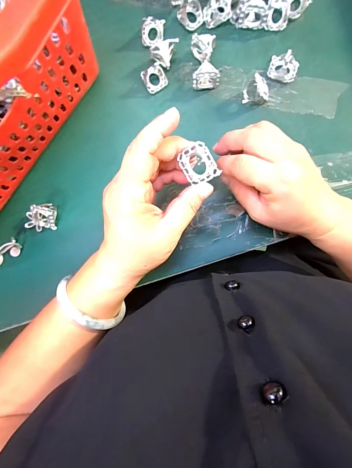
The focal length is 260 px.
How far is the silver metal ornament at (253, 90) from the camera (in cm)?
28.7
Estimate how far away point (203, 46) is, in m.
0.28
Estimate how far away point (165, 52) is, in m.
0.29
